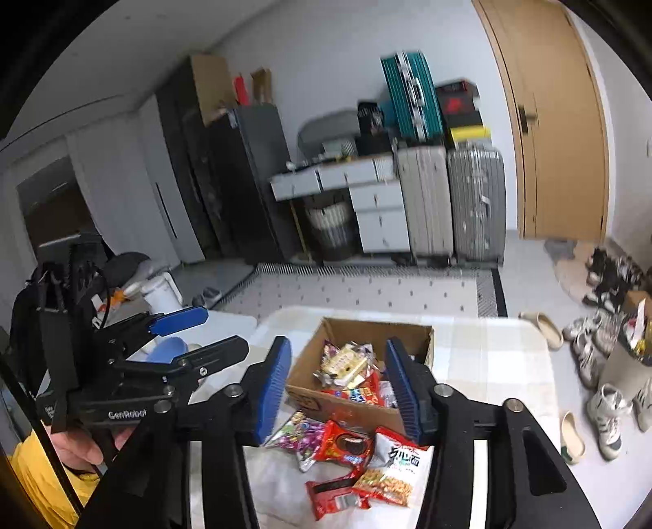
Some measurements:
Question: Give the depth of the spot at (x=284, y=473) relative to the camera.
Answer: 28.8 centimeters

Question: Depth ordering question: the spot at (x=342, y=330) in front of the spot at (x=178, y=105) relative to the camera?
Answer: Yes

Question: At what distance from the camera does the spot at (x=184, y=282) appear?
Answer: 242.8 centimeters

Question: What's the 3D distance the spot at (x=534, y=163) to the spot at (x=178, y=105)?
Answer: 335.8 centimeters

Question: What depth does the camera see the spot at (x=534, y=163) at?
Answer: 137.0 centimeters

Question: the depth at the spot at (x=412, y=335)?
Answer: 37.3 centimeters

